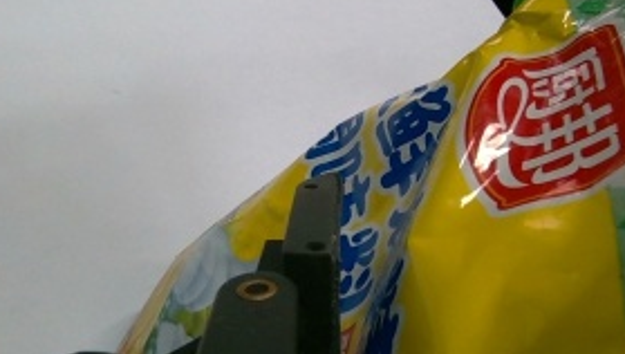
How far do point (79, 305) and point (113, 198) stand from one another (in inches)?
1.97

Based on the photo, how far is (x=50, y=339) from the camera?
0.176 metres

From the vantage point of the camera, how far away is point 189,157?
25.0cm

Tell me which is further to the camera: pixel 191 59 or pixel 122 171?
pixel 191 59

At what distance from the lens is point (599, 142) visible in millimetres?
71

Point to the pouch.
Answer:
[523,265]

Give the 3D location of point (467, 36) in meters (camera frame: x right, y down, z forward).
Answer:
(0.162, -0.146, 0.508)

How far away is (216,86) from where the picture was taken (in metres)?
0.285

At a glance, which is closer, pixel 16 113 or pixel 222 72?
pixel 16 113

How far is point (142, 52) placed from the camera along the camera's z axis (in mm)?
268

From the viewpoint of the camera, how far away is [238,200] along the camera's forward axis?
253 mm

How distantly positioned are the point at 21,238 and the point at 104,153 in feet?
0.174

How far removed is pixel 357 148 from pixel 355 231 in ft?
0.067

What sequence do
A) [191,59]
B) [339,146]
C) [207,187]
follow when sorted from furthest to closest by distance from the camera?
[191,59] → [207,187] → [339,146]

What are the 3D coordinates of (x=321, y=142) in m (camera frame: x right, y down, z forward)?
(0.003, -0.009, 0.129)

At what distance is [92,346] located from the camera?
182mm

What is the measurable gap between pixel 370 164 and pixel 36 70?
191mm

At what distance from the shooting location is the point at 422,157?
0.303 ft
